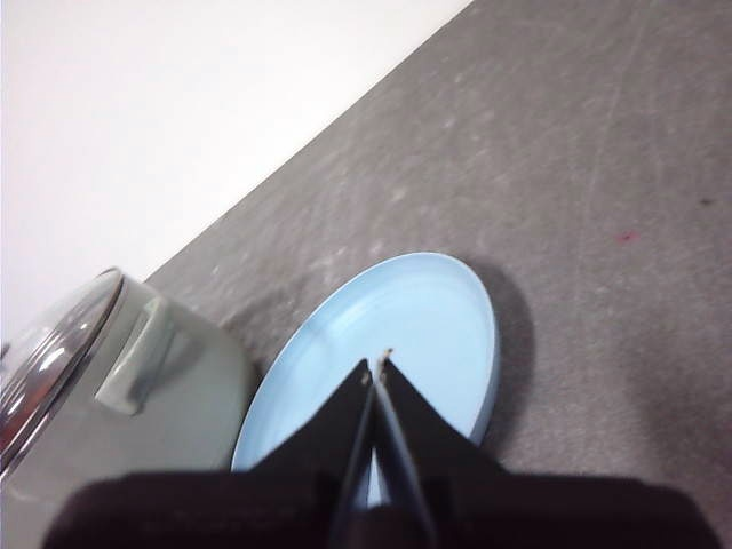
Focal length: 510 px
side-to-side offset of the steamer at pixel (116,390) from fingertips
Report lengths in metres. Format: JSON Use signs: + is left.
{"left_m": 0.146}
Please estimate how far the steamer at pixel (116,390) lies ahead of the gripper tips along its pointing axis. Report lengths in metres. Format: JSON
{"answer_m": 0.134}
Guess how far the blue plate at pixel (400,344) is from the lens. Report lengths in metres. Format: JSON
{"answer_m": 0.328}
